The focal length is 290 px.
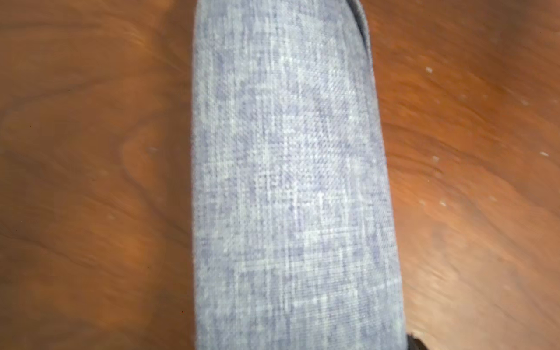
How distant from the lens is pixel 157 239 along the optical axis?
111 millimetres

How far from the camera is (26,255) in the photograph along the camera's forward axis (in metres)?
0.110

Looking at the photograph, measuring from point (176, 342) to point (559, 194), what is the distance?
166mm

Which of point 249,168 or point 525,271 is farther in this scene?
point 525,271

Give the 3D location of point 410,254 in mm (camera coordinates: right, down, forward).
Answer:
(52, 30, 110)

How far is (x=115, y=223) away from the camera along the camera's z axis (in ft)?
0.366

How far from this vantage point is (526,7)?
130mm

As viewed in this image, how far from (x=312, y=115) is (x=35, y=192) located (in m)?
0.101

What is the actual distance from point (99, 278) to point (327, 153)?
0.089 m

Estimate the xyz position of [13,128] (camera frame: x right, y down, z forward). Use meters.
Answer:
(-0.093, -0.015, 0.117)

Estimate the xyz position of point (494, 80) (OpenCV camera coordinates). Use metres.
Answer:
(0.098, -0.040, 0.124)

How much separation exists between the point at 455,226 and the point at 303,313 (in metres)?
0.081

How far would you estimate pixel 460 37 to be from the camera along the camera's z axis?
4.99 inches

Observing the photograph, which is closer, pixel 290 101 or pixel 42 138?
pixel 290 101

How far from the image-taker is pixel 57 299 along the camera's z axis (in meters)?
0.107

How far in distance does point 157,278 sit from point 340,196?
72 millimetres

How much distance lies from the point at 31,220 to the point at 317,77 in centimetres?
10.7

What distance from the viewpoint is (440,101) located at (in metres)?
0.122

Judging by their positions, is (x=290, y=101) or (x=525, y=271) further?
(x=525, y=271)

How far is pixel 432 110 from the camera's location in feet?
0.397

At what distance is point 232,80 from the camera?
0.083 meters
